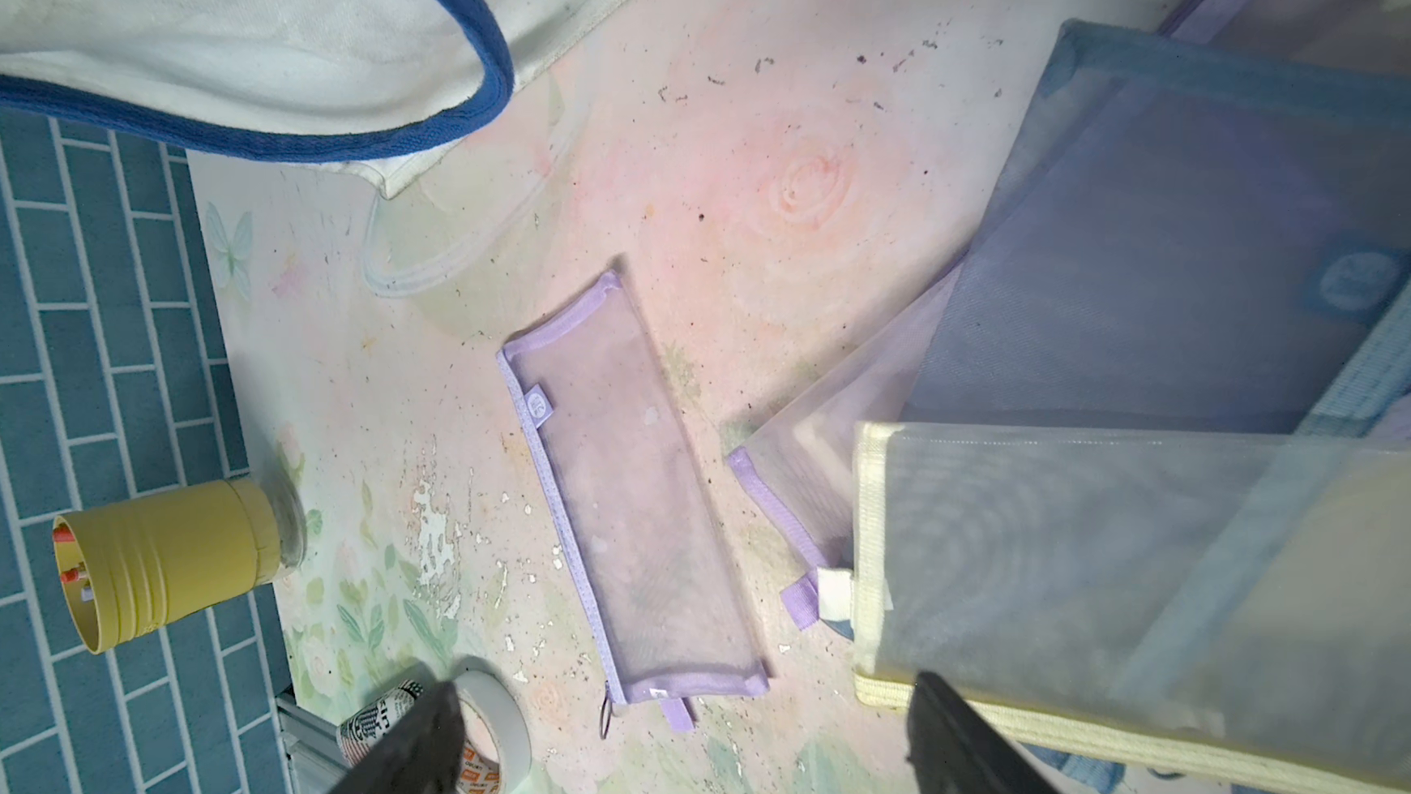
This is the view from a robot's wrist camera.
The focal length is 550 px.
- How wide is the yellow cup, for grasping purposes? Give it in cm.
= 11
- Would you say the lilac pouch at (580,367) or the yellow cup is farther from the camera?
= yellow cup
